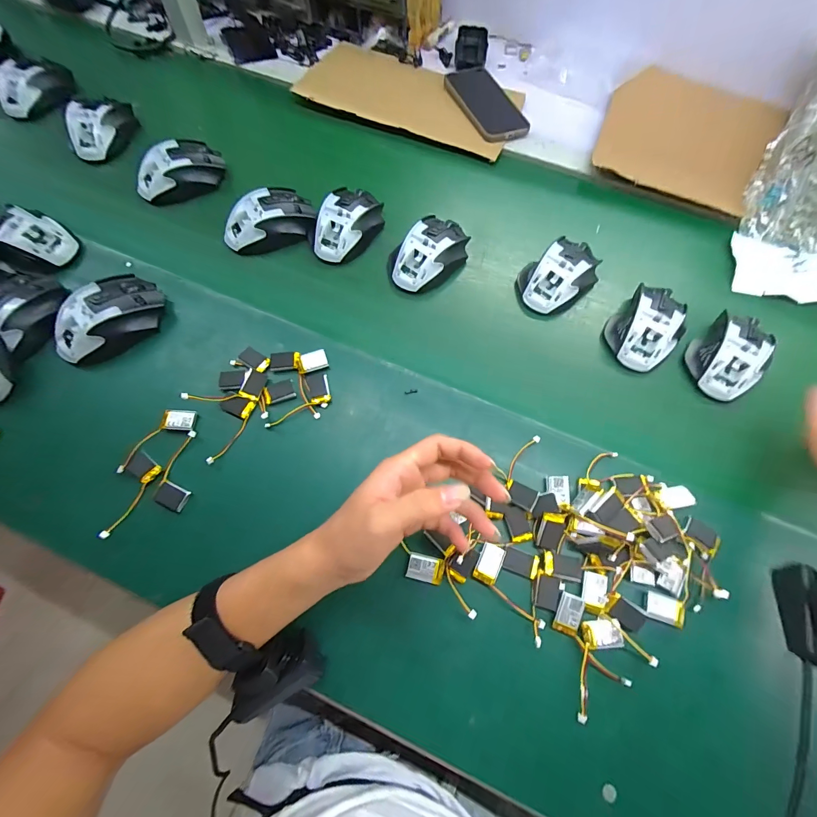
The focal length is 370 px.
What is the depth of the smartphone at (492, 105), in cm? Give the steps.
Edge pixels: (460, 70), (514, 140)
Real size across the line of sight ≈ 13.7 cm
Size in the image = √((514 − 460)² + (140 − 70)²) = 88 px
Depth = focal length × real size / size in the image = 370 × 13.7 / 88 = 57.6 cm
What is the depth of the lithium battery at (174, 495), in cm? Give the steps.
Edge pixels: (157, 488), (186, 503)
Real size across the line of sight ≈ 3.2 cm
Size in the image = √((186 − 157)² + (503 − 488)²) = 33 px
Depth = focal length × real size / size in the image = 370 × 3.2 / 33 = 35.9 cm
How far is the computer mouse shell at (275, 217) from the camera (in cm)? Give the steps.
Edge pixels: (226, 222), (315, 222)
Real size across the line of sight ≈ 11.3 cm
Size in the image = 315 − 226 = 89 px
Depth = focal length × real size / size in the image = 370 × 11.3 / 89 = 47.0 cm
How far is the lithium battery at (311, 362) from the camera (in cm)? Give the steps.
Edge pixels: (297, 365), (327, 358)
Real size across the line of sight ≈ 3.3 cm
Size in the image = √((327 − 297)² + (365 − 358)²) = 31 px
Depth = focal length × real size / size in the image = 370 × 3.3 / 31 = 39.4 cm
